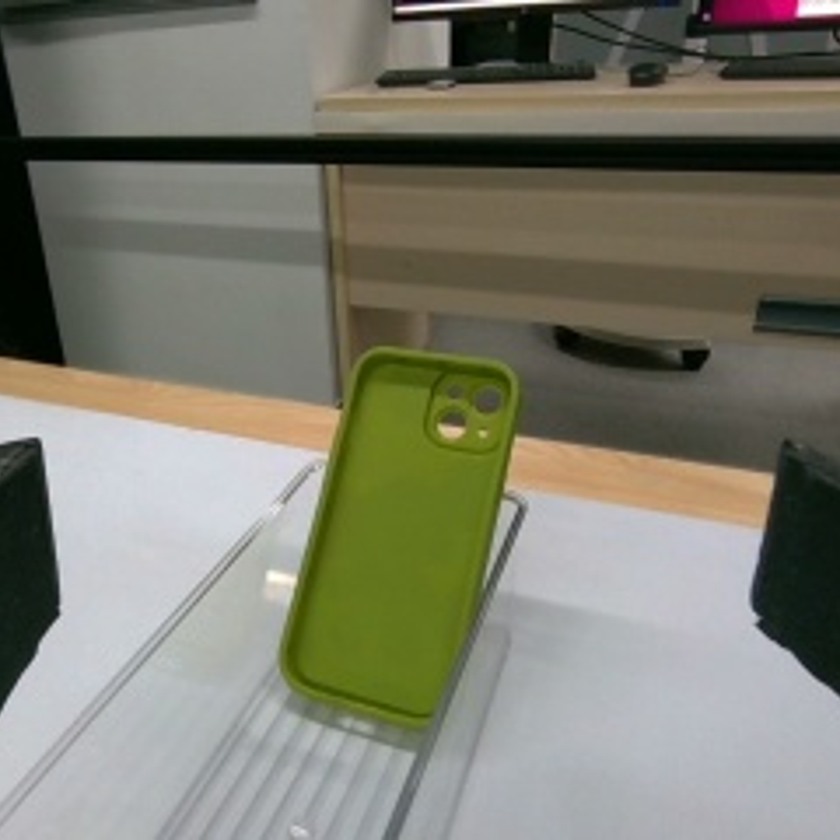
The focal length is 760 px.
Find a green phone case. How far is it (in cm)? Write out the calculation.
Position in the image: (383, 603)
Opposite edges: (356, 708), (449, 360)
Size in pixels = √((449 - 356)² + (708 - 360)²) = 360 px
Physical size ≈ 15.0 cm
Depth = focal length × physical size / size in pixels = 760 × 15.0 / 360 = 31.7 cm
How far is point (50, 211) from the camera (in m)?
1.80
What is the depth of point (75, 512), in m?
0.45
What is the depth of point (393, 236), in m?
1.52
